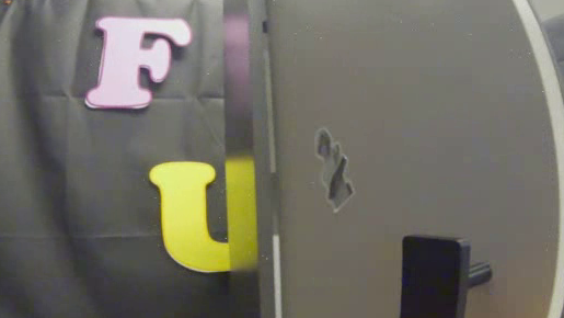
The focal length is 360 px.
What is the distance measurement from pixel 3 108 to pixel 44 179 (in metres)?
0.276

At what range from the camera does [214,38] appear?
1.064 m

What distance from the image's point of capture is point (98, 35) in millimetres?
918

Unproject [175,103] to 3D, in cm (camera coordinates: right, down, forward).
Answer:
(-30.5, -18.4, 96.9)

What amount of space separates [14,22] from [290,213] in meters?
1.128

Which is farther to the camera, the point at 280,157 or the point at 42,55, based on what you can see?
the point at 42,55

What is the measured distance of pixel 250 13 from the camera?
0.382 metres

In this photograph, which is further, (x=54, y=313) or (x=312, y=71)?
(x=54, y=313)

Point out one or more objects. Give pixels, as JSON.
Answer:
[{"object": "black bar handle", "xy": [433, 295]}]

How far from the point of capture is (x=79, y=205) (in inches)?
31.47

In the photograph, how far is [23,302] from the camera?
65.4 centimetres

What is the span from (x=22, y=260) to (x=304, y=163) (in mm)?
830

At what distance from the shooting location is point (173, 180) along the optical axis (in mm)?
909

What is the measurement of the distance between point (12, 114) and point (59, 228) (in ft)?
1.292

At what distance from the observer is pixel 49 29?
855mm

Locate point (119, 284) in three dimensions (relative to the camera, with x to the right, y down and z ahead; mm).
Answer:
(-418, 375, 790)

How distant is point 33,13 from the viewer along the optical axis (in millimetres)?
838
